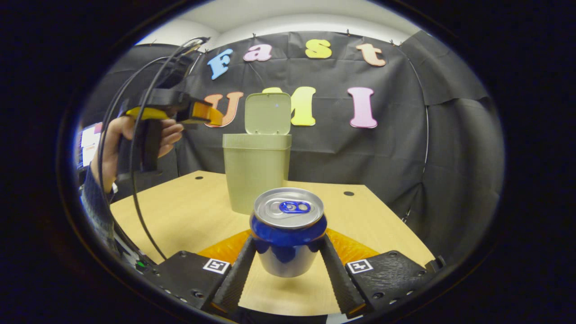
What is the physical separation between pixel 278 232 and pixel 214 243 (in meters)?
0.330

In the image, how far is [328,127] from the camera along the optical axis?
2.629 feet

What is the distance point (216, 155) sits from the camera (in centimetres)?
92.1

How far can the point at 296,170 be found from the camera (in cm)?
89.2

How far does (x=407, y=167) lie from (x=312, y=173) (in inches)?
25.18

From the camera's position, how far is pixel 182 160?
0.935 metres

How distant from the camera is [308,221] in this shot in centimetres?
9.6

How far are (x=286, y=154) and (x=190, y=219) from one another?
0.423m

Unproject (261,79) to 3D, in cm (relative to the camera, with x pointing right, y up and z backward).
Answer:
(-20.8, 71.1, -83.6)

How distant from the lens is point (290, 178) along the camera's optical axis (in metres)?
0.910

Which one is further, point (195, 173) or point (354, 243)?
point (195, 173)

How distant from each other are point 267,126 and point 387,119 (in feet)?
2.282

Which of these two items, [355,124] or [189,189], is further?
[355,124]

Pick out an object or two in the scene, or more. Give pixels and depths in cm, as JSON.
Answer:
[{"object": "table", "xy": [189, 215], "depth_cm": 38.7}, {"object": "pop can", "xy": [288, 236], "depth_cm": 8.9}, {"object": "garbage bin", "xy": [256, 175], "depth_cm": 42.0}]

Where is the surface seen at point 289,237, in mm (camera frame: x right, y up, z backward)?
(-1, -56, -89)

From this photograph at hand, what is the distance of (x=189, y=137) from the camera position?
0.897 metres

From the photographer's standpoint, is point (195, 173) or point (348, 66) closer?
point (348, 66)

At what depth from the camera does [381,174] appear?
0.754 m
